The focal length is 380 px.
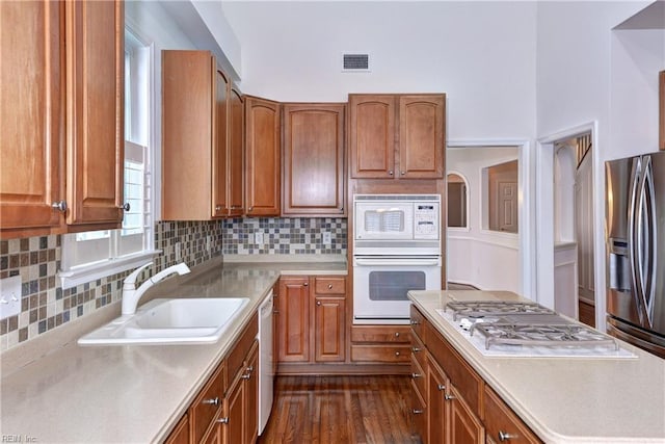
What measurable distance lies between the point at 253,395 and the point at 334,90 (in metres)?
2.75

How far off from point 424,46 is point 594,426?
11.5 feet

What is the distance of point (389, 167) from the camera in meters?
3.21

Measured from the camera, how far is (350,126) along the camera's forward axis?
10.5ft

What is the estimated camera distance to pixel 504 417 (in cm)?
109

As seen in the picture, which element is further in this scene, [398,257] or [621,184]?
[398,257]

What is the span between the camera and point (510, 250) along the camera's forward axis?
5.35 metres

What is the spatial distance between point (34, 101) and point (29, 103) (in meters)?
0.02

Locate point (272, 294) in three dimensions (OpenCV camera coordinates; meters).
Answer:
(-0.44, 0.54, 2.80)

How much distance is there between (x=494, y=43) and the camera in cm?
361

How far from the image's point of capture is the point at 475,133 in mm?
3609

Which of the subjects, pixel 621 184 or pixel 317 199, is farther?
pixel 317 199

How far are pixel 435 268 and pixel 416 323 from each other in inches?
41.9

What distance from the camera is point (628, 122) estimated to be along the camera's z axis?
2.54 meters

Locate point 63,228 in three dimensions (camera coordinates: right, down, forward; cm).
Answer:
(-71, 2, 99)

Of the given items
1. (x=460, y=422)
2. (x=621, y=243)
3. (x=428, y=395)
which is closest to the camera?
(x=460, y=422)

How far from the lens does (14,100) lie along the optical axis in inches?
33.1

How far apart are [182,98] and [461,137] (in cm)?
252

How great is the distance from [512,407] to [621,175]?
201 cm

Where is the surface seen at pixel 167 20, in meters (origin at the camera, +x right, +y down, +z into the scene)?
(-1.05, -1.28, 2.40)

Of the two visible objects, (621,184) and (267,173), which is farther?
(267,173)

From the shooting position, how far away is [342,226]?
12.3ft

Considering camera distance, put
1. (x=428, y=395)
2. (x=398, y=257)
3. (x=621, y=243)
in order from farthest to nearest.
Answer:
(x=398, y=257)
(x=621, y=243)
(x=428, y=395)
